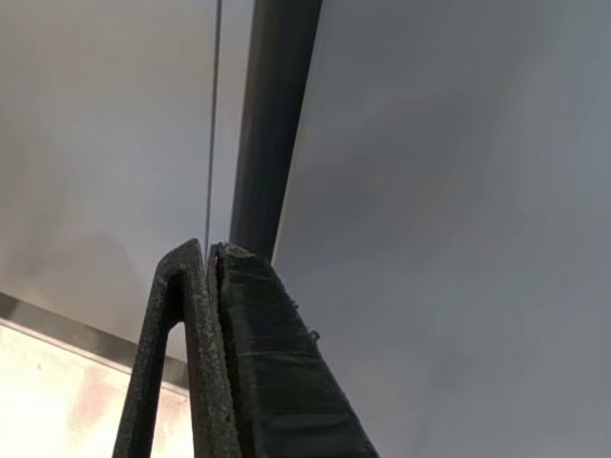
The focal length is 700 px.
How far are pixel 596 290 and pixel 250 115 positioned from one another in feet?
0.742

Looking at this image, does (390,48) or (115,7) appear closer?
(390,48)

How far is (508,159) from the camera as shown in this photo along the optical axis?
0.306 meters

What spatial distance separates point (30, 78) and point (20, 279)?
14.56 inches

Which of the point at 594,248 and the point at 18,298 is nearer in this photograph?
the point at 594,248

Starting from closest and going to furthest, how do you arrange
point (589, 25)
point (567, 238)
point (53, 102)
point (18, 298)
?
point (589, 25) < point (567, 238) < point (53, 102) < point (18, 298)

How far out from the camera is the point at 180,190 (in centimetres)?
53.8

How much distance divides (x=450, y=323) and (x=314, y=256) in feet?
0.284

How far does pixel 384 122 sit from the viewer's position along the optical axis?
1.011 ft

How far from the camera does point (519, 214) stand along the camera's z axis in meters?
0.328

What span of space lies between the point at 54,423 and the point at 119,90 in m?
0.527

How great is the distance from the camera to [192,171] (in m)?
0.515

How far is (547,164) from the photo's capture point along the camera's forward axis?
0.302m

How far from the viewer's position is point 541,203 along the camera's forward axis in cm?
31.8

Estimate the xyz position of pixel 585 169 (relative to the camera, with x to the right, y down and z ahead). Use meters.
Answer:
(0.104, -0.022, 0.298)

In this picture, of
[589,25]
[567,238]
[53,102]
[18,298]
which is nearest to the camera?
[589,25]

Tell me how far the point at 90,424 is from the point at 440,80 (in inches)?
27.44

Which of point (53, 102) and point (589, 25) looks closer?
point (589, 25)

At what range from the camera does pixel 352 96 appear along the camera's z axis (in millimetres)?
302

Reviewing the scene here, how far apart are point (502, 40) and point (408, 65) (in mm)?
34

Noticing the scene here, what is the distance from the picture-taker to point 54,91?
0.478 metres

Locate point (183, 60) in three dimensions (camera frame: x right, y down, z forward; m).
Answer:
(-0.075, -0.102, 0.426)

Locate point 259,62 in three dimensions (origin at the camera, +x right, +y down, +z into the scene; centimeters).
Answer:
(-3.0, -9.8, 42.3)
